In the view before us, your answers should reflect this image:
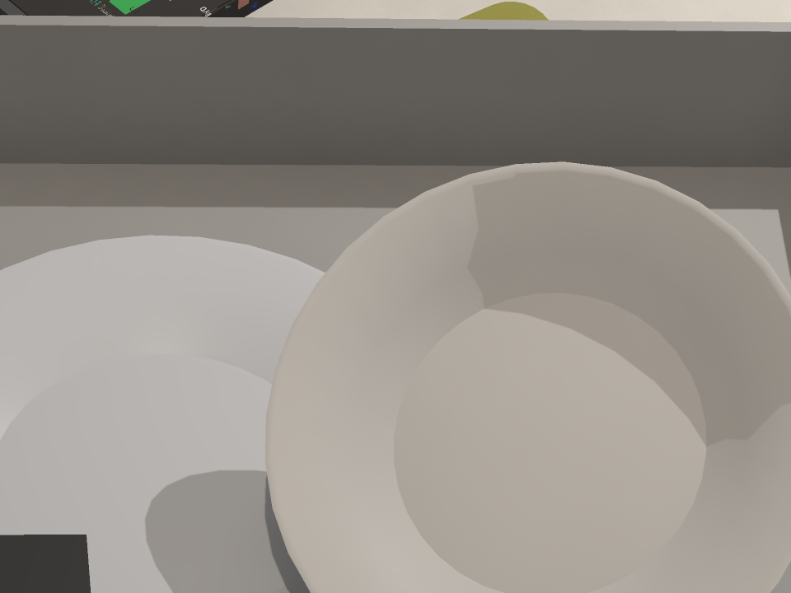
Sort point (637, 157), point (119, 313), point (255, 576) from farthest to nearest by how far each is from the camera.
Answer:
point (637, 157) > point (119, 313) > point (255, 576)

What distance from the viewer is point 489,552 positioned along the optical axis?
1.028 meters

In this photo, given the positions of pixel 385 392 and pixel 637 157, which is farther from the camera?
pixel 637 157

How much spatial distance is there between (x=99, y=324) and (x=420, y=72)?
0.505 ft

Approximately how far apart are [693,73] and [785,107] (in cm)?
4.2

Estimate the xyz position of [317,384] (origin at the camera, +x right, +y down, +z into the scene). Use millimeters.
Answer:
(-26, 30, 1041)

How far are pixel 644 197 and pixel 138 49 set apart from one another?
210 mm

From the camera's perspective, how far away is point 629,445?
3.380 ft

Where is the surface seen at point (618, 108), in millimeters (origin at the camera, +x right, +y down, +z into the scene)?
(84, -71, 1167)

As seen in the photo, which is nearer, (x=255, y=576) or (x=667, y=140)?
(x=255, y=576)

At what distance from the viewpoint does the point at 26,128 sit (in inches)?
45.64

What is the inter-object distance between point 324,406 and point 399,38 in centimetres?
16.4

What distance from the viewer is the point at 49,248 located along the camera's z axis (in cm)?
114.5

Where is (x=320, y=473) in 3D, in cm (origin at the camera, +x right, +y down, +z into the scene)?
(-2.5, 6.0, 103.3)

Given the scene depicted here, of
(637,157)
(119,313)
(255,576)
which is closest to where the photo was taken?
(255,576)

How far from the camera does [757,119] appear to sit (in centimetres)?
117.6

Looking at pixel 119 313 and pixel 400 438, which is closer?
pixel 400 438

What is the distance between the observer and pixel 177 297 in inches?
43.96

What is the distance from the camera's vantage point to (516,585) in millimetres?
1023

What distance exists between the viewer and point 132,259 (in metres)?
1.122

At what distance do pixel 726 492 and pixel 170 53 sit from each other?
0.274 m

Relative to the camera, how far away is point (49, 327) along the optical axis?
1.105m

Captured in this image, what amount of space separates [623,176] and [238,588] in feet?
0.624
